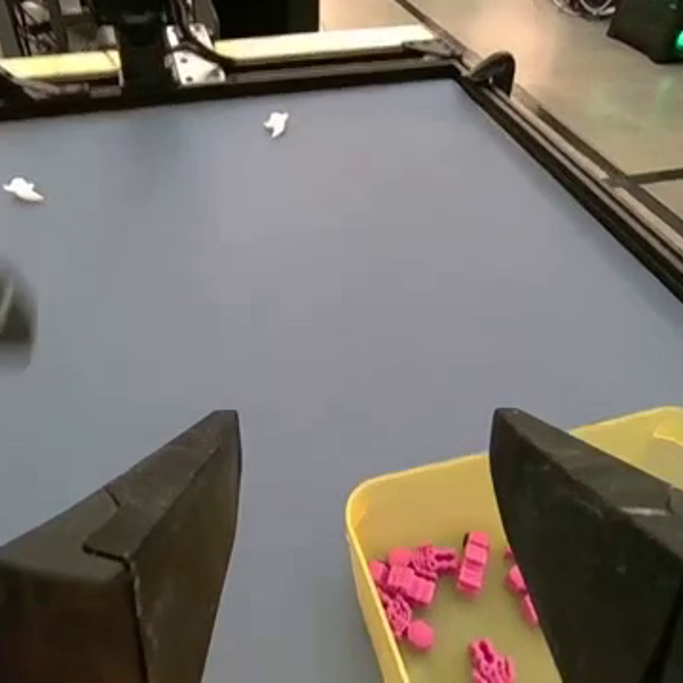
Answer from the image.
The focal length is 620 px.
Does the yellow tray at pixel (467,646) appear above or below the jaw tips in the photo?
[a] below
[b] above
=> a
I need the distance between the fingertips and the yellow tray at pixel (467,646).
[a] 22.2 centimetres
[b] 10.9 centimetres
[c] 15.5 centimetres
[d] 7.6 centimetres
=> a
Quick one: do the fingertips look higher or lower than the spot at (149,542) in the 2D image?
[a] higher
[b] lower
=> a
